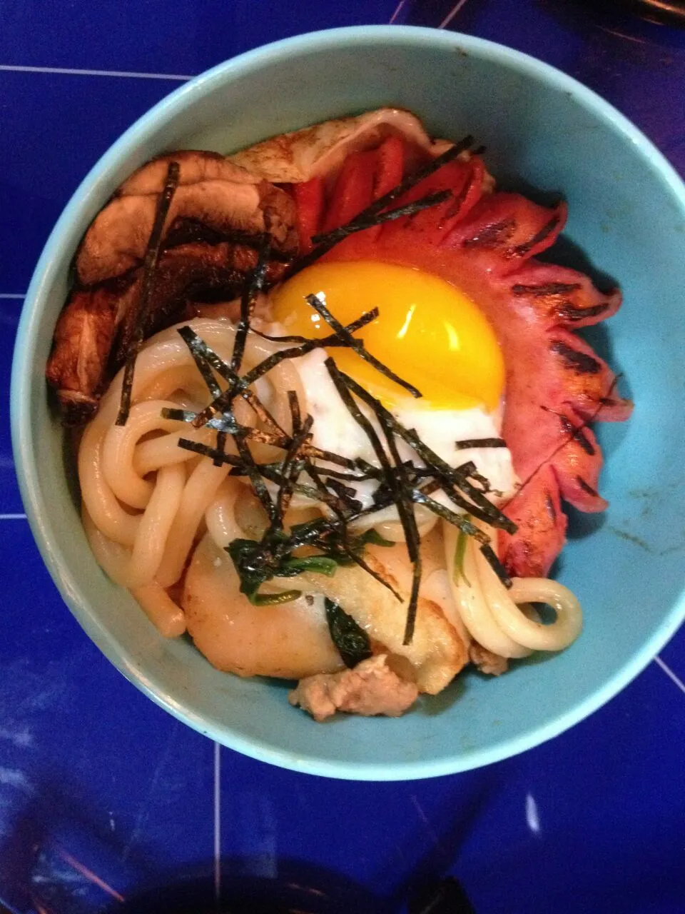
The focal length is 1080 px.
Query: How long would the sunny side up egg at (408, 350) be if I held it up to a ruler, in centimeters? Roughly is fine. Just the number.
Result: 6
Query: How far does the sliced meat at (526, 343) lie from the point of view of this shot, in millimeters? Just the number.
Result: 235
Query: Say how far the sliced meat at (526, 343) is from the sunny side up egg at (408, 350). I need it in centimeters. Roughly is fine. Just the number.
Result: 3
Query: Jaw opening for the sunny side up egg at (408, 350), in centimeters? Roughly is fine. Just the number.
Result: 4
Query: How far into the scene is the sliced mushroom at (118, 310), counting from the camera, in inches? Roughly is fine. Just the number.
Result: 8
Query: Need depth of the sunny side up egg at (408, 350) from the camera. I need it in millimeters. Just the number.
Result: 228
